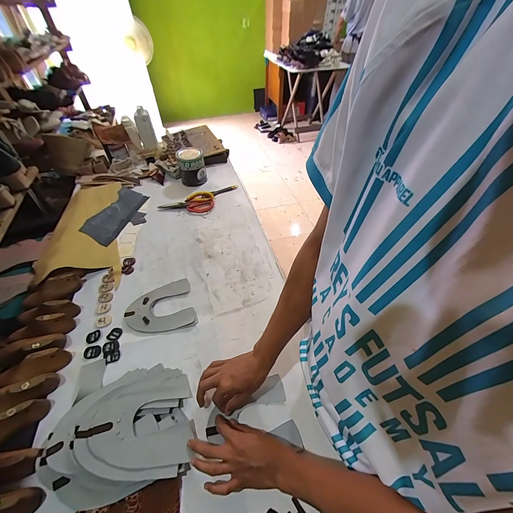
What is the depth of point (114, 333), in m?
0.621
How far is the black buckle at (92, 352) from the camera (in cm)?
59.4
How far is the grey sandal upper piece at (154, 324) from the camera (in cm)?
66.9
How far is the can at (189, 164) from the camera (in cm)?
107.3
